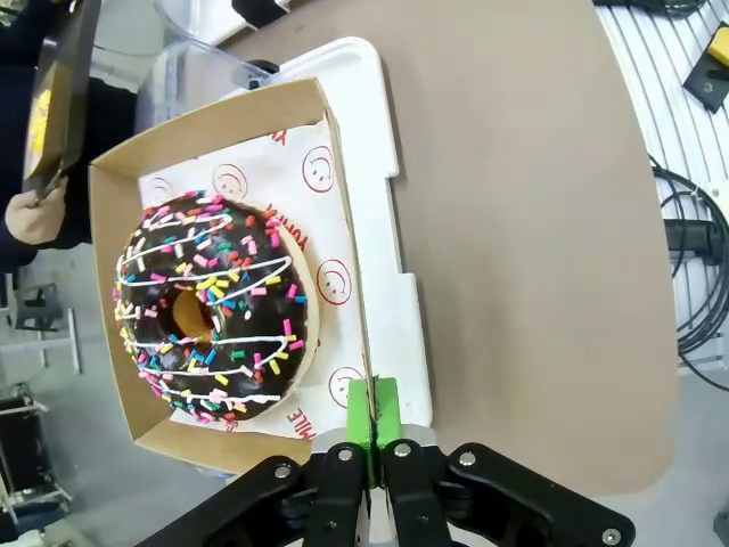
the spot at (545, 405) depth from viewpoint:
36 cm
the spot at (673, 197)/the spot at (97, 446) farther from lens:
the spot at (97, 446)
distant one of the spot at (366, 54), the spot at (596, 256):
the spot at (366, 54)
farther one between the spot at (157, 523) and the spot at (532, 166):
the spot at (157, 523)
